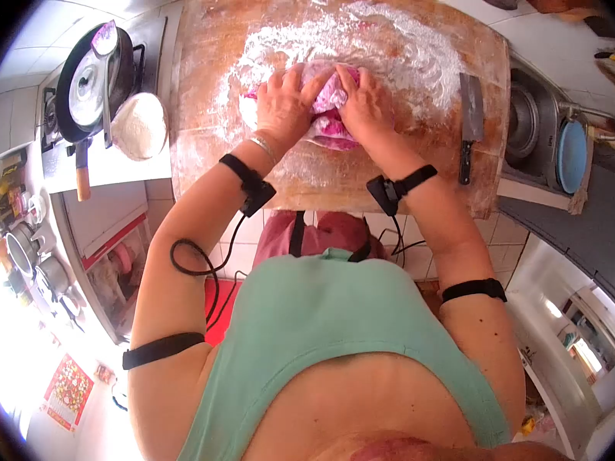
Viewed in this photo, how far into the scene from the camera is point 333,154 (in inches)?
18.78

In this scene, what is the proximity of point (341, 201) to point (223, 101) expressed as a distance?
1.128 ft

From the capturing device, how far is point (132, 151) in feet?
1.396

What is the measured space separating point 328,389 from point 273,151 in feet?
1.080

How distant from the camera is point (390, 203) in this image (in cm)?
38.5

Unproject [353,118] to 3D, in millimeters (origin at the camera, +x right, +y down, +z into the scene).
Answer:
(75, -189, 361)

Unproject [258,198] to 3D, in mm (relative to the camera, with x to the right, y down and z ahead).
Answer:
(-84, -54, 396)

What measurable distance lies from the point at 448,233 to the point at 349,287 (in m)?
0.176

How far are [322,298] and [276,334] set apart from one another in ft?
0.212

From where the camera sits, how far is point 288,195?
1.680 feet

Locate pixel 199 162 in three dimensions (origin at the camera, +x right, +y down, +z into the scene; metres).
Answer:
(-0.243, -0.151, 0.474)

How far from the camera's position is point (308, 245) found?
0.480 metres

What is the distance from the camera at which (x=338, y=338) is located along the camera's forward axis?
19.7 centimetres

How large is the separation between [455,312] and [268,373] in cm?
22.9

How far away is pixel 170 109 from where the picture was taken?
0.417 m

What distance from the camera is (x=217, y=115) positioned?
0.432m

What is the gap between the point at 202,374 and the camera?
16.5cm
